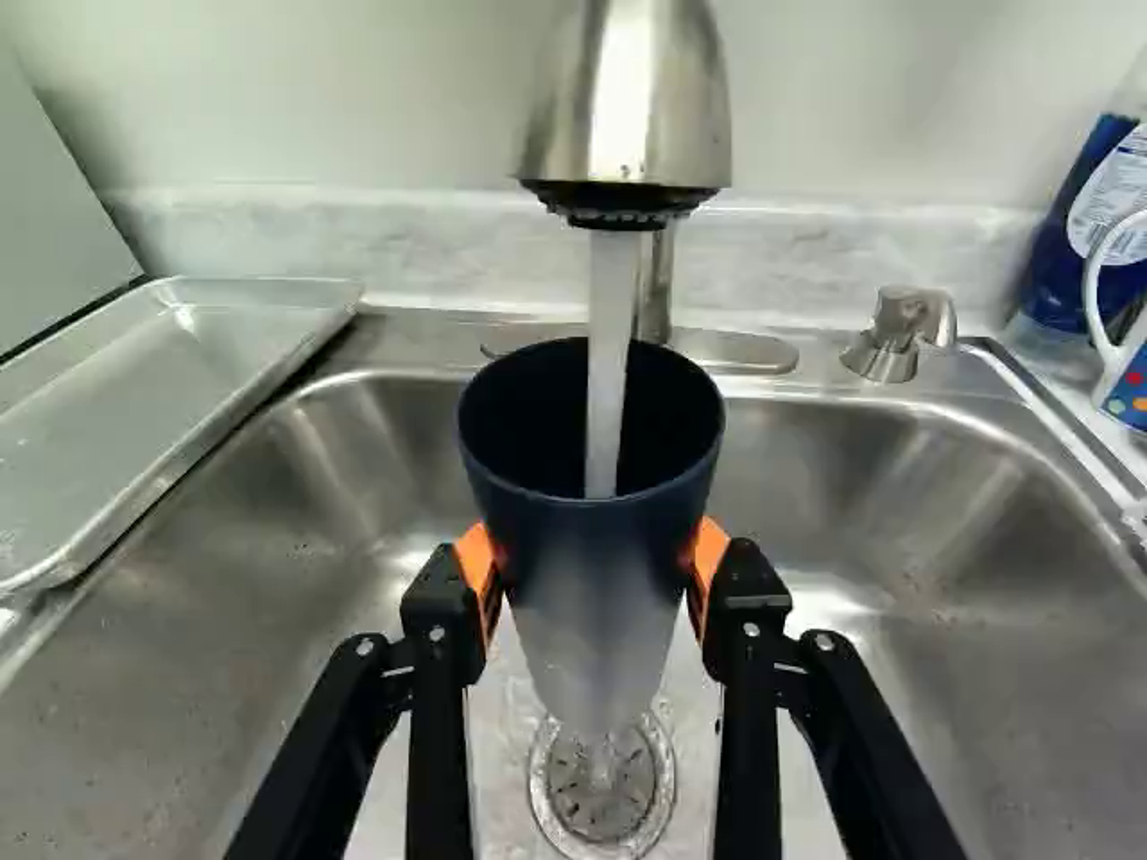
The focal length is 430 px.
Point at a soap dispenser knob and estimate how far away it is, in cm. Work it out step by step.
Location: (896, 335)
Edge pixels: (877, 382), (933, 289)
Size in pixels = √((933 - 877)² + (382 - 289)²) = 109 px
Real size ≈ 7.5 cm
Depth = focal length · real size / size in pixels = 430 · 7.5 / 109 = 29.6 cm
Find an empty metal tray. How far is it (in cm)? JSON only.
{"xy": [171, 402], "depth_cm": 31.7}
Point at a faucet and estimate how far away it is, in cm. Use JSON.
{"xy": [628, 108], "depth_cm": 8.5}
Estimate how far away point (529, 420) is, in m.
0.15
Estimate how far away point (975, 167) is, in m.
0.34
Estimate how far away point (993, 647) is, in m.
0.28
